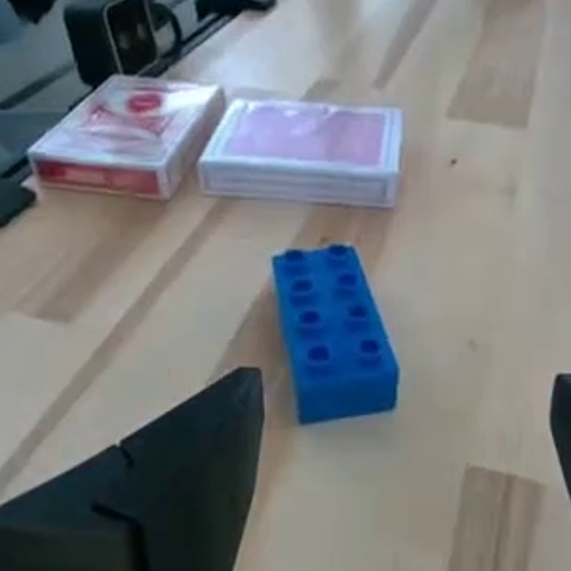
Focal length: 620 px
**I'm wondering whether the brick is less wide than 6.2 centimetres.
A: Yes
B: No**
A: Yes

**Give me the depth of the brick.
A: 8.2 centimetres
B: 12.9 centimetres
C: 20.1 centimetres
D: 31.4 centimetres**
C: 20.1 centimetres

